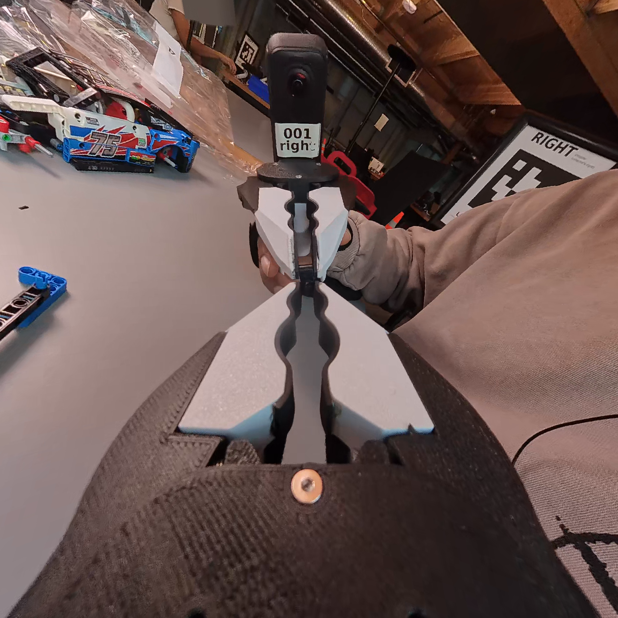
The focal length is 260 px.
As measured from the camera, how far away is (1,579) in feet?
0.291

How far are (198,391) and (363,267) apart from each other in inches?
12.10

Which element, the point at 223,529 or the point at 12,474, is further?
the point at 12,474

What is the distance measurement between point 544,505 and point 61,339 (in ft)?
0.981

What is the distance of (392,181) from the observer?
1.301 metres

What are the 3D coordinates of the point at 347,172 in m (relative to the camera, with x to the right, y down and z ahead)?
(0.211, -0.743, 1.410)

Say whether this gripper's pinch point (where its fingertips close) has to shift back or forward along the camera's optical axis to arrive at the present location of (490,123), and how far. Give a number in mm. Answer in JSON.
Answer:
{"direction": "forward", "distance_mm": 4826}

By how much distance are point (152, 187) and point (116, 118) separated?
0.072 metres

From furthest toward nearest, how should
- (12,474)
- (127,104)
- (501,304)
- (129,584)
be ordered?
(127,104) > (501,304) > (12,474) > (129,584)

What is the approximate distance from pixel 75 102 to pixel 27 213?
14.2 cm

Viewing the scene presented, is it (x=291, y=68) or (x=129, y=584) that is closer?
(x=129, y=584)

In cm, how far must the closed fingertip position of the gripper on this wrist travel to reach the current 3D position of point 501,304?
20.1

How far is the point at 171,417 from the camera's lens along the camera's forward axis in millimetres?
66

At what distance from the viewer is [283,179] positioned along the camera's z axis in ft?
0.691

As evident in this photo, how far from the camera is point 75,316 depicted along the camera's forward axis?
0.538 ft

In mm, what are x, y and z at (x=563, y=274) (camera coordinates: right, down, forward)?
(220, -30, 225)

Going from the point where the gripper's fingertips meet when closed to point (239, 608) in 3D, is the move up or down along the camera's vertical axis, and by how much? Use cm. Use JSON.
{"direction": "down", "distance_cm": 5.7}

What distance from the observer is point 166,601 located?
0.038 metres

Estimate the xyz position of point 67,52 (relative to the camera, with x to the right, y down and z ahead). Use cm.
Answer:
(-33.9, -36.0, 36.4)

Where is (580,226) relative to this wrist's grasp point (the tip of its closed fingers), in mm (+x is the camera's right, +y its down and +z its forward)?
(261, -65, 97)

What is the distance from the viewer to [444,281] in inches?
14.26

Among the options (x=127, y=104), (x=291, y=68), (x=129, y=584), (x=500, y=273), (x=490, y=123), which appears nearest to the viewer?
(x=129, y=584)

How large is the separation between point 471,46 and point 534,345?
18.731 feet

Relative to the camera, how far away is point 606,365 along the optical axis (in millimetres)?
165

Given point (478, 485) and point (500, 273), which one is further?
point (500, 273)

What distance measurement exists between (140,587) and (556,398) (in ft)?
0.784

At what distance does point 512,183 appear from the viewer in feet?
2.055
